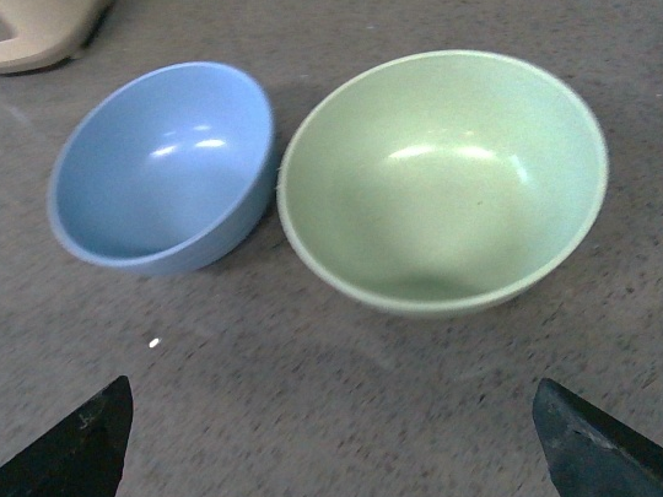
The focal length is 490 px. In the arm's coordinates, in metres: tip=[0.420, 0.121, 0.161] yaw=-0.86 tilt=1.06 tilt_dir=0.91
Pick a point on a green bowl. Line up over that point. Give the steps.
Green bowl: pixel (443, 179)
Going straight down, the gripper lands at: (396, 475)
Gap right in the image ≈ 0.040 m
Gap up in the image ≈ 0.148 m
Image right, in the arm's axes = (cos(yaw), sin(yaw)) = (cos(-0.86), sin(-0.86)) = (0.652, -0.758)
Image up, in the arm's axes = (-sin(yaw), cos(yaw)) = (0.758, 0.652)
Move = gap right × image right + gap up × image up = 0.040 × (0.652, -0.758) + 0.148 × (0.758, 0.652) = (0.138, 0.066) m
Goal = tip + move = (0.420, 0.121) + (0.138, 0.066) = (0.558, 0.187) m
Length of the move = √(0.138² + 0.066²) = 0.153 m
Lined up before the move (within 0.02 m)? 0.153 ≥ 0.02, so no
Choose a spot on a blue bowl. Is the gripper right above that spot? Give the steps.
Blue bowl: pixel (162, 183)
Going straight down, the gripper lands at: (396, 475)
Gap right in the image ≈ -0.130 m
Gap up in the image ≈ 0.178 m
Image right, in the arm's axes = (cos(yaw), sin(yaw)) = (cos(-0.86), sin(-0.86)) = (0.652, -0.758)
Image up, in the arm's axes = (-sin(yaw), cos(yaw)) = (0.758, 0.652)
Move = gap right × image right + gap up × image up = -0.130 × (0.652, -0.758) + 0.178 × (0.758, 0.652) = (0.050, 0.215) m
Goal = tip + move = (0.420, 0.121) + (0.050, 0.215) = (0.470, 0.336) m
Length of the move = √(0.050² + 0.215²) = 0.221 m
Lined up (within 0.02 m)? 0.221 ≥ 0.02, so no
